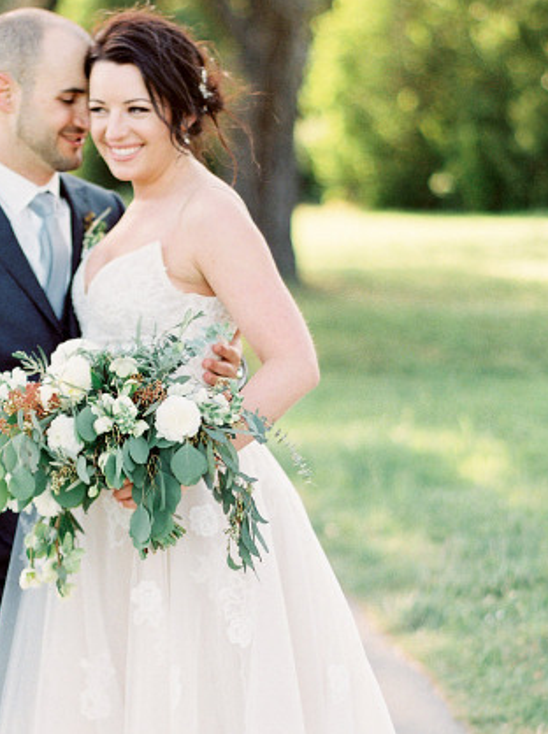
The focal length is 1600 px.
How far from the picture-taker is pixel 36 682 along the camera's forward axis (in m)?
3.37

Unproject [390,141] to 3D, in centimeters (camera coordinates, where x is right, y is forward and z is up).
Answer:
(327, 4686, 636)

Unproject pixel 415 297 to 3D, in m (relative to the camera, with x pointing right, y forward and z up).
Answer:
(1.77, 20.61, 0.86)

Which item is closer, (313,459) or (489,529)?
(489,529)

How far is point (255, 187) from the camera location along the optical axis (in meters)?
19.4

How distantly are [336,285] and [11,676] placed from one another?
19005 mm

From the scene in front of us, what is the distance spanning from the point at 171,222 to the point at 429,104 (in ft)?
142

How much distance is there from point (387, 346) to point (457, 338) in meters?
1.03

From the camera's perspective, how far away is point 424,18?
149 feet

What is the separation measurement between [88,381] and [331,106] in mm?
45779

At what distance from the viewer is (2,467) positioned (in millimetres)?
3106

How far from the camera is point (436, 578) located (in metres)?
7.62

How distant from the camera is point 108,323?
349 centimetres

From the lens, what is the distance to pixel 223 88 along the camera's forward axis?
362 cm

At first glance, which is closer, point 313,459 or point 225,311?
point 225,311

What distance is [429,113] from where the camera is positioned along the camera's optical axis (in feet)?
152

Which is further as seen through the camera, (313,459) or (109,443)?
(313,459)

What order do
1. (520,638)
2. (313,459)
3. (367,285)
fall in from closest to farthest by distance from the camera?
(520,638) < (313,459) < (367,285)

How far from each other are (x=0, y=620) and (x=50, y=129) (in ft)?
3.65

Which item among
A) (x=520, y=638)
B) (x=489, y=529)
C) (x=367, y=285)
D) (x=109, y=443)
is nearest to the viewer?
(x=109, y=443)

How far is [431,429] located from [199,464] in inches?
334

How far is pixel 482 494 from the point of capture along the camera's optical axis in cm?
923

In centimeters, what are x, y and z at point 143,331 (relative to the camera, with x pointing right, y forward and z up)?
(-28, 343, 8)
